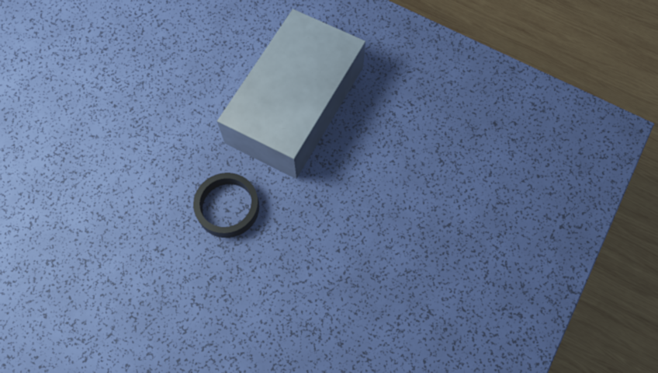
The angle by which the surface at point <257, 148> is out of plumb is 0°.
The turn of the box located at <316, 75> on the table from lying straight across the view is 62°.
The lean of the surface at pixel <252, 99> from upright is 90°.
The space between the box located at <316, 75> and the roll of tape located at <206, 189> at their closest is 4cm.
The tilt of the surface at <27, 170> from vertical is 90°.
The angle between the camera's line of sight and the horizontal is 68°.
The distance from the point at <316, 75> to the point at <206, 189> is 24cm.
